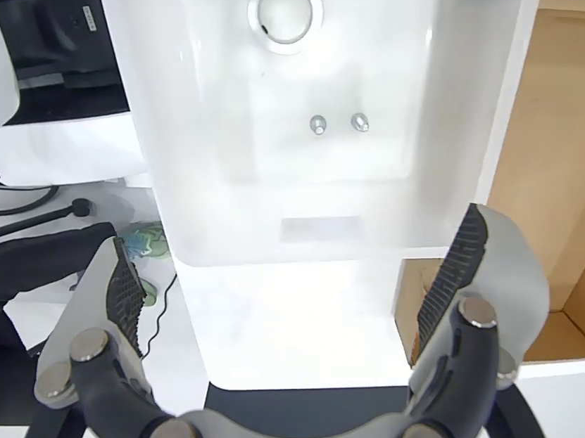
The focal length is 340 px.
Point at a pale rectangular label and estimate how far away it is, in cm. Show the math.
Position in the image: (319, 228)
Edge pixels: (281, 230), (362, 229)
Size in the image = √((362 − 281)² + (230 − 229)²) = 81 px
Physical size ≈ 5.9 cm
Depth = focal length × physical size / size in the image = 340 × 5.9 / 81 = 24.8 cm
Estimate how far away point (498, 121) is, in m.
0.176
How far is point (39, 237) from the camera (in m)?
0.797
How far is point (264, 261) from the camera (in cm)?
22.2
